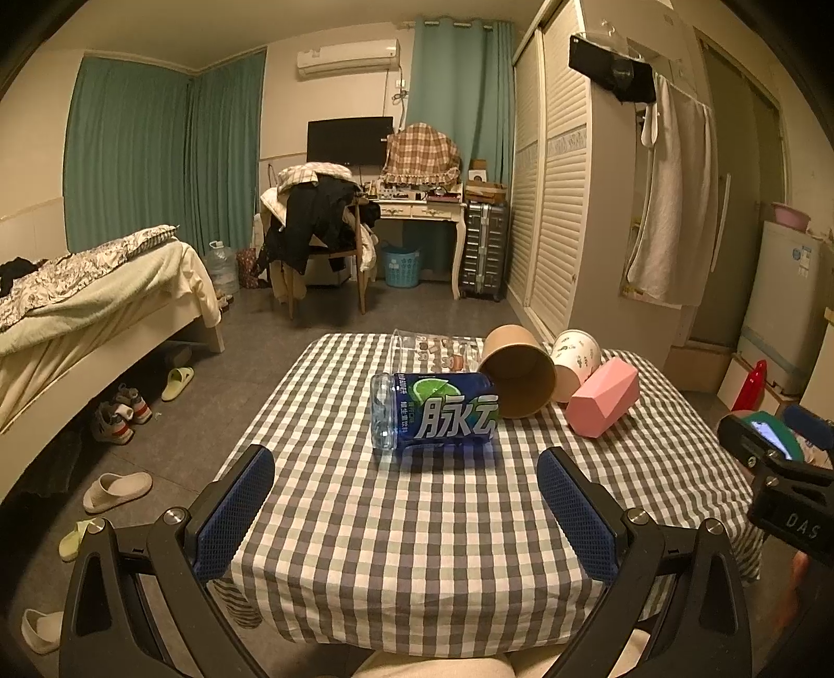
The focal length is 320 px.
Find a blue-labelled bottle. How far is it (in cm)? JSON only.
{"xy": [412, 408], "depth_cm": 26.1}
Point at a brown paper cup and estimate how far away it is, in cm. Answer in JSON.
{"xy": [519, 368], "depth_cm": 35.9}
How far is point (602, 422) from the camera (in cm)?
27.7
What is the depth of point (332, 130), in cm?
215.7
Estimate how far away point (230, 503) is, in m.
0.075
